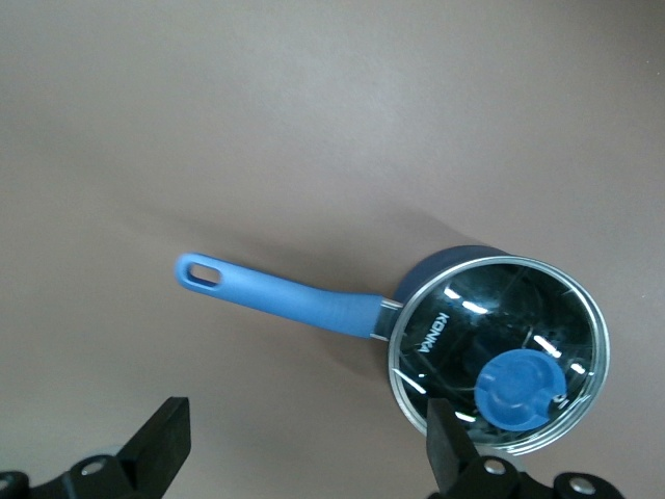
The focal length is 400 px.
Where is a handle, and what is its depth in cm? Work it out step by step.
Pixel: (340, 312)
Edge pixels: (175, 271), (377, 318)
Size in pixels = √((377 − 175)² + (318 − 271)²) = 207 px
Physical size ≈ 16.2 cm
Distance from the camera = focal length × physical size / size in pixels = 400 × 16.2 / 207 = 31.3 cm
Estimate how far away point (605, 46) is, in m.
0.349
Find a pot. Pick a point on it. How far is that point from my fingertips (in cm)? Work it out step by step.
Where the fingertips would meet: pixel (310, 406), depth ≈ 16.4 cm
Pot: pixel (493, 332), depth ≈ 31.3 cm
Ahead = object depth − fingertip depth = 31.3 − 16.4 = 14.9 cm
Right of the fingertips ≈ 13.3 cm
Down from the fingertips ≈ -0.1 cm
Distance = √(ahead² + right² + down²) = √(14.9² + 13.3² + (-0.1)²) = 20.0 cm
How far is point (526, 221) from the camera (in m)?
0.380
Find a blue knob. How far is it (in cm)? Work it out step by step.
Pixel: (517, 384)
Edge pixels: (475, 390), (565, 390)
Size in pixels = 565 − 475 = 90 px
Physical size ≈ 6.5 cm
Distance from the camera = focal length × physical size / size in pixels = 400 × 6.5 / 90 = 28.9 cm
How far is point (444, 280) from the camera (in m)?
0.311
